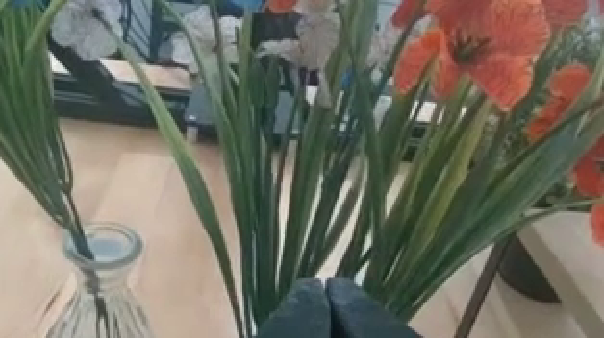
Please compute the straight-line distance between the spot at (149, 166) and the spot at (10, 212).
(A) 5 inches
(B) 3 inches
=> A
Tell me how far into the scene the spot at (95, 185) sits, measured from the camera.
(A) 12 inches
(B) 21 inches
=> B
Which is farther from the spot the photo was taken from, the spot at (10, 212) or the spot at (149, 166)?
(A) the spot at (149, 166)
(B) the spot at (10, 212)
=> A
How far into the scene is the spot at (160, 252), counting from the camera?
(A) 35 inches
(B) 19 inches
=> B
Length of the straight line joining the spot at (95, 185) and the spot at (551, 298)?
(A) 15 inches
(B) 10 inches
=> A
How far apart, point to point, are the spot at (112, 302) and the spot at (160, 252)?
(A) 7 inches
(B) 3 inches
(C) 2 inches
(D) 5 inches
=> A
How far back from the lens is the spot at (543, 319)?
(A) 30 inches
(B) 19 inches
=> B
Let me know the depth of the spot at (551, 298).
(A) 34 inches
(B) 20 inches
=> B
